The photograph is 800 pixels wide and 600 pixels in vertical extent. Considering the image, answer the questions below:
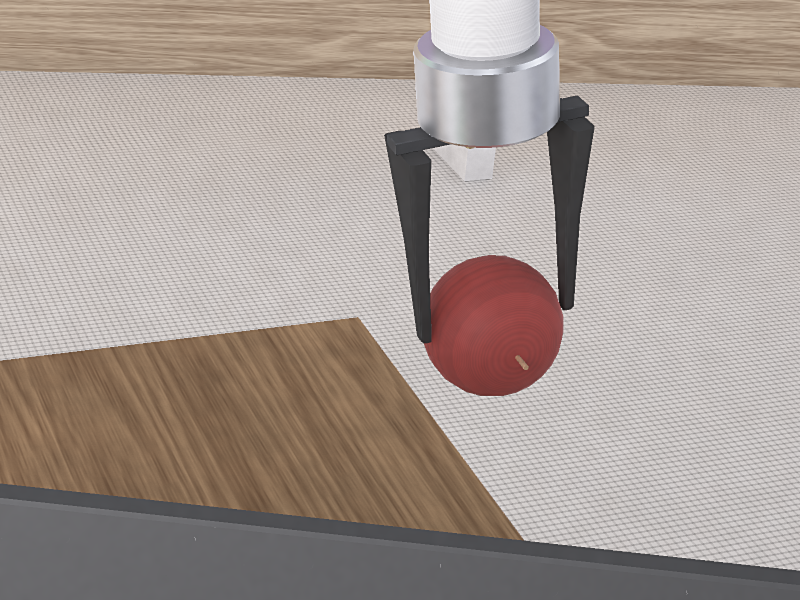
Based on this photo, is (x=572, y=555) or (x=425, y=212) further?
(x=425, y=212)

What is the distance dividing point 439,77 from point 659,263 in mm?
2550

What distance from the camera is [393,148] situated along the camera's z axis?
0.828 m

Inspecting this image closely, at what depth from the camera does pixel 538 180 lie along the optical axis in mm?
3586

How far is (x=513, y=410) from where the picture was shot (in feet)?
9.290

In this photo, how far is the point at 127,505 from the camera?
0.453m

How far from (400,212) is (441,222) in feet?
8.319

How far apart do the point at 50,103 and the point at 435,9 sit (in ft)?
9.874

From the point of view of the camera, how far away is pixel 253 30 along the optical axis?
388.4cm

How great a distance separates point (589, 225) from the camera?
134.99 inches

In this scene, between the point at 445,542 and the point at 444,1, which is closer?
the point at 445,542

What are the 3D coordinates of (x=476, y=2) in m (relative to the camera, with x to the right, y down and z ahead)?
(0.033, -0.126, 0.788)

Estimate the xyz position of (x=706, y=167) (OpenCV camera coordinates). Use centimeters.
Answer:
(61.4, -26.5, 371.1)

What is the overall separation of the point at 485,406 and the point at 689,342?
16.89 inches

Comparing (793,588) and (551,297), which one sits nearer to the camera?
(793,588)

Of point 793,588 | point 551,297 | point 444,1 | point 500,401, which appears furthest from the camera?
point 500,401

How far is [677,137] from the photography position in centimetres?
383.4

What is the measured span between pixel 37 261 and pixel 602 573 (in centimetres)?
275.8

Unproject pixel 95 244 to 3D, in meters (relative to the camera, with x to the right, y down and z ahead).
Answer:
(-0.525, -0.096, 3.196)

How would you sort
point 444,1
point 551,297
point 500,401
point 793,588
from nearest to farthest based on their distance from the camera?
point 793,588 < point 444,1 < point 551,297 < point 500,401

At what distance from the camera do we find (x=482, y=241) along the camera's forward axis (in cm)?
333.3

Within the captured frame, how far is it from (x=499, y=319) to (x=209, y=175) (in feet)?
8.708

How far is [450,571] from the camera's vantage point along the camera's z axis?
1.480 ft
